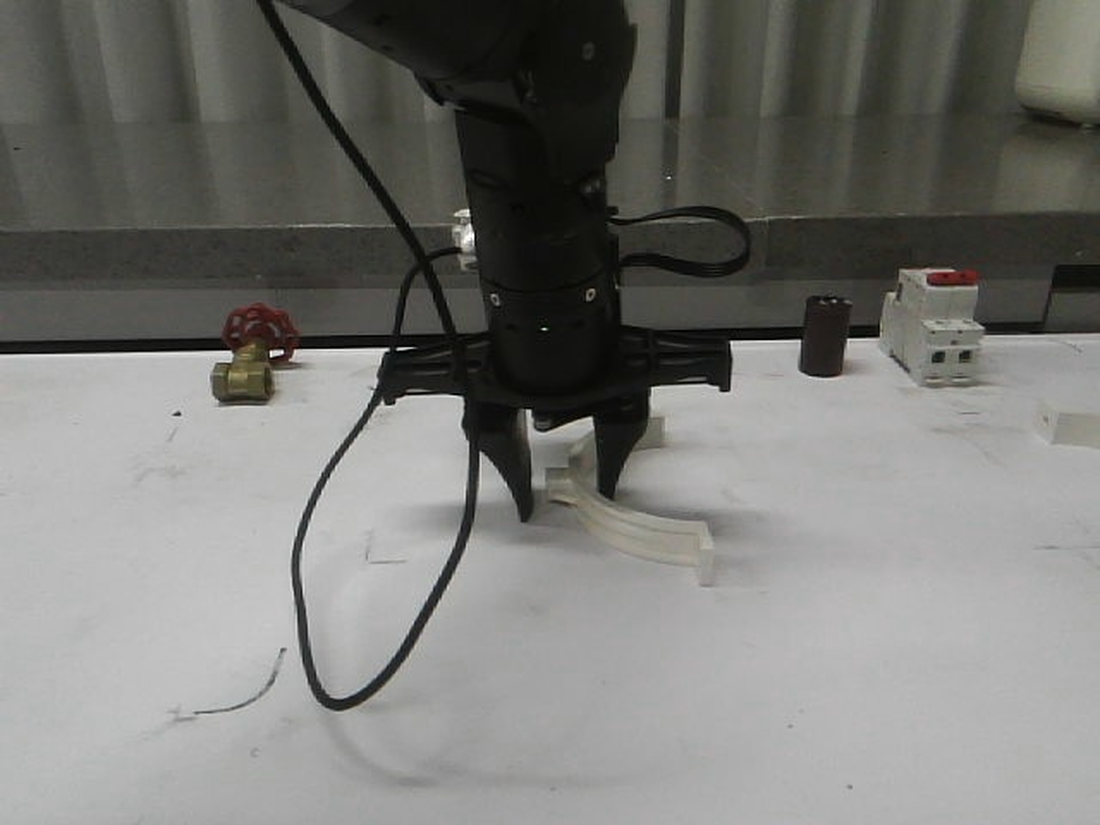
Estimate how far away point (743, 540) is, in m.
0.415
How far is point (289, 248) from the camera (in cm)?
61.9
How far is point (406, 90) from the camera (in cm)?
127.3
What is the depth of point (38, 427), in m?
0.540
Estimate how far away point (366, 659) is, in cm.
34.2
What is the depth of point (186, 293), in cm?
64.9
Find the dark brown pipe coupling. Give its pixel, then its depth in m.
(827, 318), 0.574 m
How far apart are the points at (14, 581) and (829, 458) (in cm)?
42.5
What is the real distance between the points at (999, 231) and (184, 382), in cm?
60.2
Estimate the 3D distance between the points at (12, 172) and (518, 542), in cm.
131.4
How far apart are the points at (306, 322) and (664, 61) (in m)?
0.761
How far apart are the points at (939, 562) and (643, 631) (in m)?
0.150
